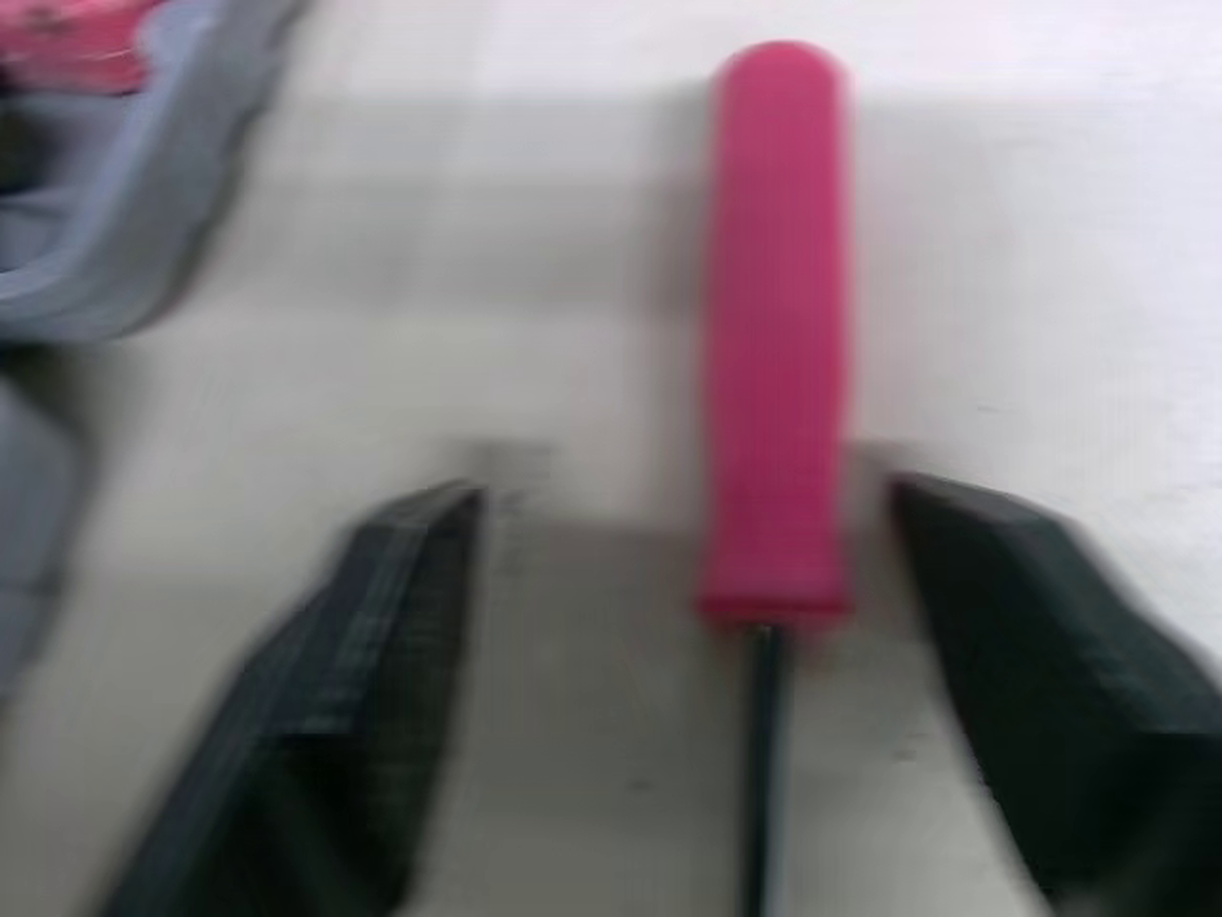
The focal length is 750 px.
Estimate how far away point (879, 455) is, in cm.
10.4
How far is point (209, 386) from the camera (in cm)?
11.6
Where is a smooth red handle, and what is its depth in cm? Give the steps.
Pixel: (778, 272)
Edges: (707, 333), (842, 334)
Apparent size = sqrt((842 - 707)^2 + (334 - 333)^2) = 135 px
True size: about 1.8 cm
Depth = focal length * true size / apparent size = 750 * 1.8 / 135 = 10.0 cm
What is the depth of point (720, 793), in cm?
8.8
